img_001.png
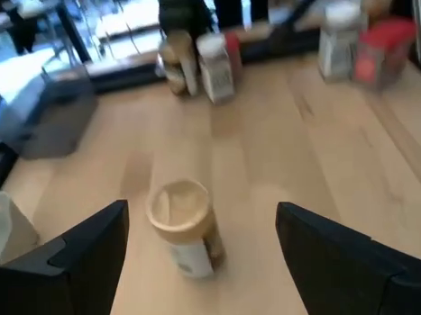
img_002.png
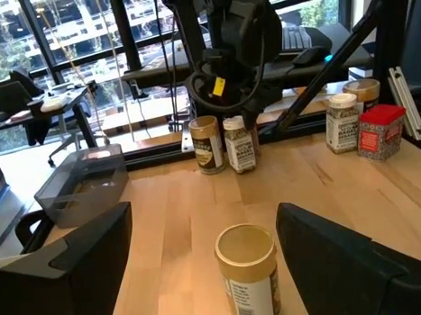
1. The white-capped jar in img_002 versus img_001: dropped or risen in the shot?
dropped
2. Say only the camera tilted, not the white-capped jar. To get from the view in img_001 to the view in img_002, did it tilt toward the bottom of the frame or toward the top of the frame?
toward the top of the frame
